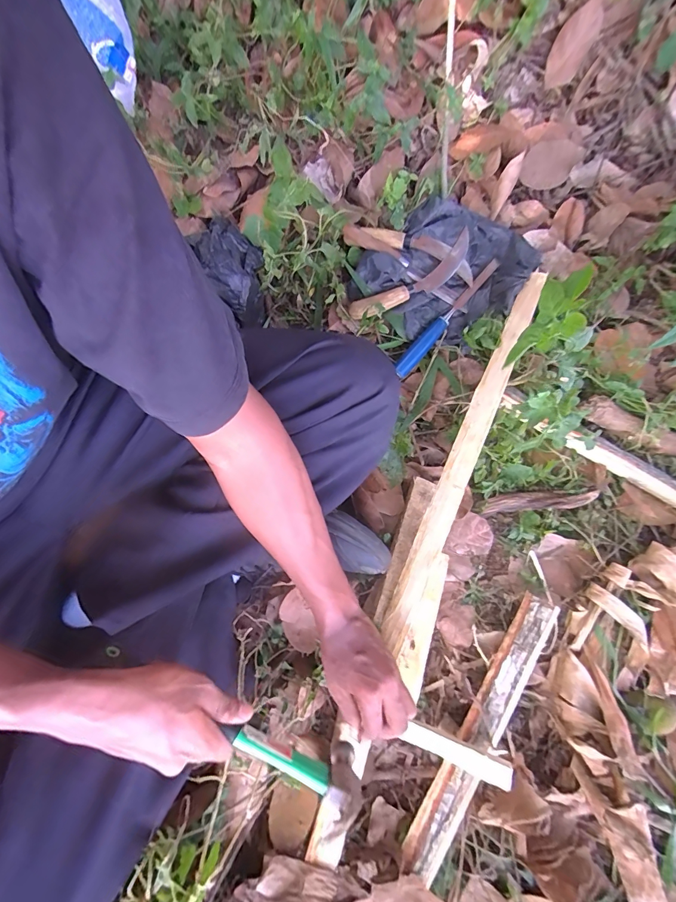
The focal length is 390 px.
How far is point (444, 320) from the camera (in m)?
0.585
